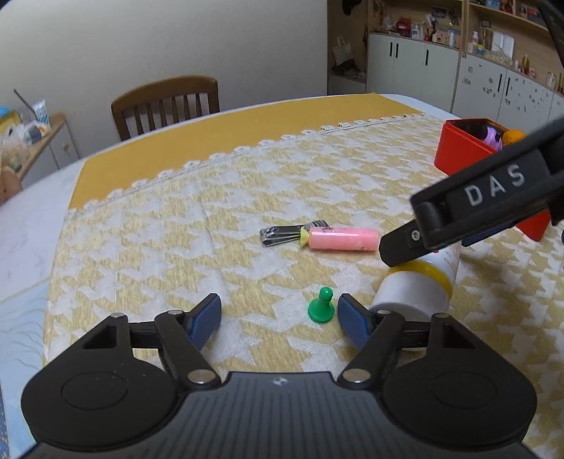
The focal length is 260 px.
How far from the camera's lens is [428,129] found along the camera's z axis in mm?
412

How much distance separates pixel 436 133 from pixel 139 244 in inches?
19.39

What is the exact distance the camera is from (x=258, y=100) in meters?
1.160

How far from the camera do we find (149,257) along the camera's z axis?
0.202m

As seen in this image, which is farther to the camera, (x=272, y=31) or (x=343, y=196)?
(x=272, y=31)

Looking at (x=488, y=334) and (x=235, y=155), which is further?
(x=235, y=155)

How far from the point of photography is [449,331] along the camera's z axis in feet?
0.252

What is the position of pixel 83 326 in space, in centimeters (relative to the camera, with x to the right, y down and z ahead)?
(-14.9, 6.9, 15.1)

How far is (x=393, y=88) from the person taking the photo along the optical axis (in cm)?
207.2

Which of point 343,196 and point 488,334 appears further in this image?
point 343,196

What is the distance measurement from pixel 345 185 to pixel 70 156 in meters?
0.988

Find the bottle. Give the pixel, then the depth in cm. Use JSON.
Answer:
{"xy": [412, 290], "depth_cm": 11.8}

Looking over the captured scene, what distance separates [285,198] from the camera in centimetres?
25.3

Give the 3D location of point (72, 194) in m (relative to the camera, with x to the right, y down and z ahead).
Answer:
(-0.297, -0.058, 0.290)

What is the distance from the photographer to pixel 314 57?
1.142 metres

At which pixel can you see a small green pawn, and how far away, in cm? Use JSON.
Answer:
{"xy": [321, 306], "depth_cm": 15.7}

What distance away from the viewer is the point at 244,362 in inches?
5.47

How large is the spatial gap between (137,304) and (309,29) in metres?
1.402

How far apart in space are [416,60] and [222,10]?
1793 millimetres
